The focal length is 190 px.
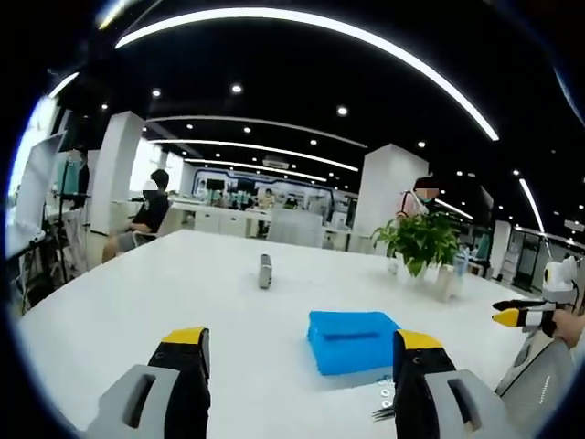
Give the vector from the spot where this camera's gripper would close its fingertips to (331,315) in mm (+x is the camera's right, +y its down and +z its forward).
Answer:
(49, 85, 223)

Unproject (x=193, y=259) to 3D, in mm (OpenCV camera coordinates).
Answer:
(-385, 74, 598)

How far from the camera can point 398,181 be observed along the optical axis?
2.892 m

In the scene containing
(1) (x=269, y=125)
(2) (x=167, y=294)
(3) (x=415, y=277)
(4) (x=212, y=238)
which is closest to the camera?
(2) (x=167, y=294)

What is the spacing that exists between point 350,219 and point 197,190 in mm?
4278

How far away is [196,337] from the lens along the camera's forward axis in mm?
83

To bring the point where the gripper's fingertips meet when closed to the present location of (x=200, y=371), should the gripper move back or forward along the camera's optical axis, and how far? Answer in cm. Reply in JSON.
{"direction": "back", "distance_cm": 5.5}

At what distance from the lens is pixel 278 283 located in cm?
56.3

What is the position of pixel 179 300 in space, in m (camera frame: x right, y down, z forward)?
(-0.271, 0.137, 0.345)

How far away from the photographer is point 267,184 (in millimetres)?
5090

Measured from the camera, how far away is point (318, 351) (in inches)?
9.95

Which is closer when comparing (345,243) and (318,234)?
(318,234)

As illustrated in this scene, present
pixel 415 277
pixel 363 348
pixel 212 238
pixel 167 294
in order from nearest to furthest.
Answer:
pixel 363 348 < pixel 167 294 < pixel 415 277 < pixel 212 238

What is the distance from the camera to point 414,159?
288.3cm

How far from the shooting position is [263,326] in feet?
1.127

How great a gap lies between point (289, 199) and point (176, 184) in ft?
12.749

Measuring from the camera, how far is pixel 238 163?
198.11 inches

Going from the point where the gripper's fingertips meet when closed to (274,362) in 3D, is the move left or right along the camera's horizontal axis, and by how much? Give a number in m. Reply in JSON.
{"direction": "left", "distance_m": 0.047}

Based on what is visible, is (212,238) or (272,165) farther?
(272,165)

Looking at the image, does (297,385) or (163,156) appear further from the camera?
(163,156)

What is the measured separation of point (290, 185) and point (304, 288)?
487.5 cm

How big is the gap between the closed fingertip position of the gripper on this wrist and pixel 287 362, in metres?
0.198

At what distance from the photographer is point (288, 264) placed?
773 millimetres

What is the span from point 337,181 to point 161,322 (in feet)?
17.466

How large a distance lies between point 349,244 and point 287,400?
144.58 inches

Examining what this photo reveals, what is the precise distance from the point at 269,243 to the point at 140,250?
27.58 inches

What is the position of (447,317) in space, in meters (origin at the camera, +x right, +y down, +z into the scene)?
(0.460, 0.253, 0.448)
